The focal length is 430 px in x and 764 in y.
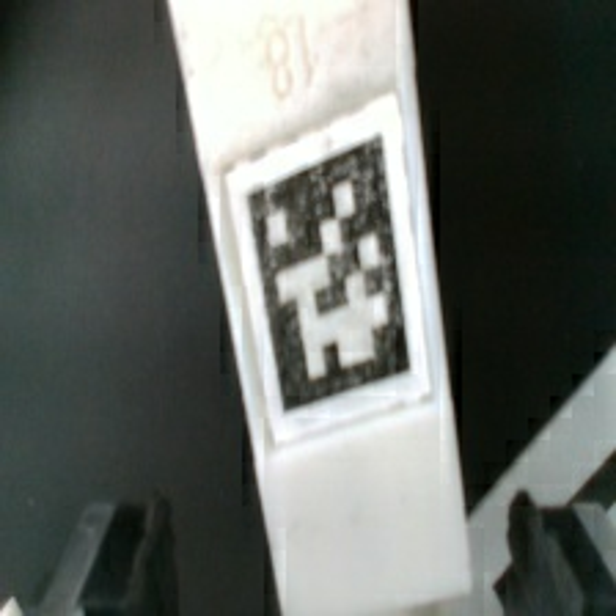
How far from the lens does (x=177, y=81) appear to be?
3.64 inches

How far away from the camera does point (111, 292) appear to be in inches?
4.03

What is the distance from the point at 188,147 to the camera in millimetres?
94

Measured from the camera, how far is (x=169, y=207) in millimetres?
97

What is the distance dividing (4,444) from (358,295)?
0.103m

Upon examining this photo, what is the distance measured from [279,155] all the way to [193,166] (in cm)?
4.1

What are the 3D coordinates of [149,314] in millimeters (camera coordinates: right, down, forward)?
(-38, 2, 102)

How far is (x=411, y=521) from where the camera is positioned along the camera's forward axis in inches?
2.64

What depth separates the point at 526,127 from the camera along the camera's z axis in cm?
8.5

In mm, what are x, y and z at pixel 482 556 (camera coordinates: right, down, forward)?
(39, 33, 101)

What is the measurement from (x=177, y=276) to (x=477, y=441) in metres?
0.071

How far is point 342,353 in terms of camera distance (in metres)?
0.064

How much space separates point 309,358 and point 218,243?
0.016 m

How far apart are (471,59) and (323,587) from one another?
0.062 metres

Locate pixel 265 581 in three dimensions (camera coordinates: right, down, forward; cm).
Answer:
(-1.2, 3.9, 11.0)

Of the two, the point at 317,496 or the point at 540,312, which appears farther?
the point at 540,312

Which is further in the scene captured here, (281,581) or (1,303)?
(1,303)

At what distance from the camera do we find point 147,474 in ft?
0.358

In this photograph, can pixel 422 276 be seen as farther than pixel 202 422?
No

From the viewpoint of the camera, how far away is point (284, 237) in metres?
0.062

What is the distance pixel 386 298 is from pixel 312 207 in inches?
0.51
